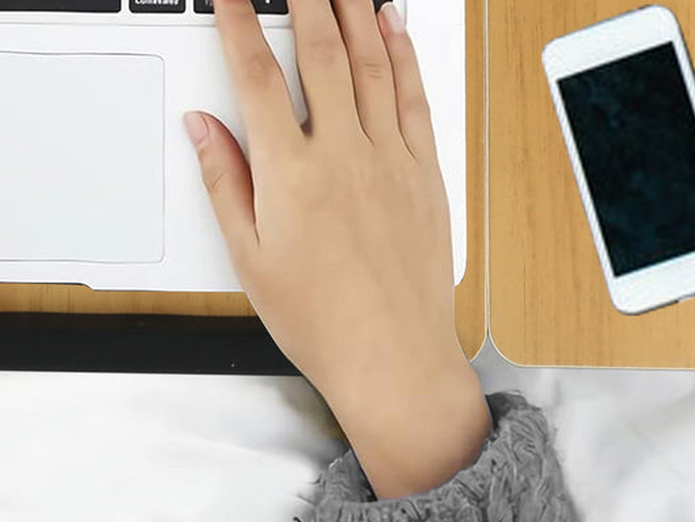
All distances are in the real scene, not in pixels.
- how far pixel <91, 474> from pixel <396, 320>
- About 135mm.
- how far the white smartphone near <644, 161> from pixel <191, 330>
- About 186mm.
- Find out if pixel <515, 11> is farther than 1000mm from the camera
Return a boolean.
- False
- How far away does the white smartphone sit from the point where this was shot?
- About 767mm.
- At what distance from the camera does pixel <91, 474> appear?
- About 789mm.
